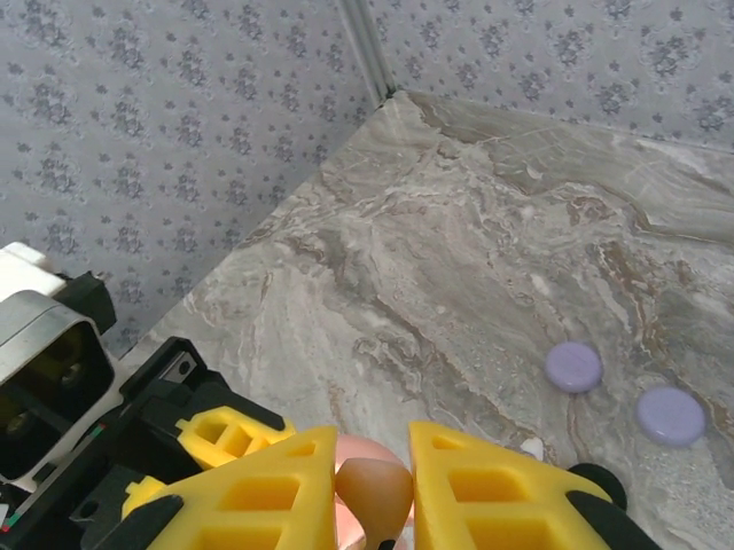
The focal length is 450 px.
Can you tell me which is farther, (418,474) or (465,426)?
(465,426)

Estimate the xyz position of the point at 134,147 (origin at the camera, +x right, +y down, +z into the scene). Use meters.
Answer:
(-0.327, -0.180, 0.622)

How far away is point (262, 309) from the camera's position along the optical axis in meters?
0.624

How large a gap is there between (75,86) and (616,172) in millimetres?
680

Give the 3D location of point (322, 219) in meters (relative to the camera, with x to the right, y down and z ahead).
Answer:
(-0.071, -0.087, 0.693)

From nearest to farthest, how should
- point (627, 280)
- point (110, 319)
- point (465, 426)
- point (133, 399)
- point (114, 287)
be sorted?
point (110, 319) → point (133, 399) → point (465, 426) → point (627, 280) → point (114, 287)

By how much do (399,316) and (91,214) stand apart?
450mm

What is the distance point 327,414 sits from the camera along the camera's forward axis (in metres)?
0.496

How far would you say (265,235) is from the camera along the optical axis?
71.8 centimetres

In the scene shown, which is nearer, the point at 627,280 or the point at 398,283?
the point at 627,280

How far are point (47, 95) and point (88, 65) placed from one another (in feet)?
0.200

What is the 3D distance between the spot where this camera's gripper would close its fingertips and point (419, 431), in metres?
0.013

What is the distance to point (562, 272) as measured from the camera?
1.640 feet

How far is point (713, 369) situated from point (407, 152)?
1.619 feet

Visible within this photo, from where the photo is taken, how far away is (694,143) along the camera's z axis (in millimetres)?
542

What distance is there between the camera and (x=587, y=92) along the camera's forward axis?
601 millimetres

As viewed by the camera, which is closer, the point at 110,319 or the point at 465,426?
the point at 110,319

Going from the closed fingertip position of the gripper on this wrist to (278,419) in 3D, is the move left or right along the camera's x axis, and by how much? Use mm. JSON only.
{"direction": "left", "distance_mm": 36}

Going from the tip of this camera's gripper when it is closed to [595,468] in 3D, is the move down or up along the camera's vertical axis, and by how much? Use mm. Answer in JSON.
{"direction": "down", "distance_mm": 123}

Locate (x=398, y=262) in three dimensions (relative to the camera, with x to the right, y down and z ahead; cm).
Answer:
(3.9, -1.6, 58.9)

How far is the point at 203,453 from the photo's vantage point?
16.1 cm

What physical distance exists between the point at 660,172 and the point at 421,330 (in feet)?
1.132

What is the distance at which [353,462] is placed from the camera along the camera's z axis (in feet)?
0.293

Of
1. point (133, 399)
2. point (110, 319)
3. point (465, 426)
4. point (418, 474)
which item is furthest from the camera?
point (465, 426)

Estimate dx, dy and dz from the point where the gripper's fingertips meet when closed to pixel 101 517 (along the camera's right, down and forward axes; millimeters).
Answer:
(-88, 43, 50)

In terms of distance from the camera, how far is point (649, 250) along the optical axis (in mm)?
480

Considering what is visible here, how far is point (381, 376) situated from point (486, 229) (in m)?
0.230
